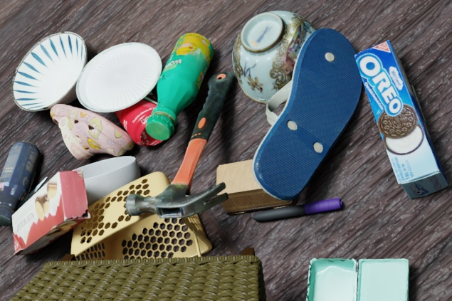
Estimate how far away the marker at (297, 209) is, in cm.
93.4
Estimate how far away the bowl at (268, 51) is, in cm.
104.2
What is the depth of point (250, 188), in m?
0.929
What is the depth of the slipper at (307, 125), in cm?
95.3
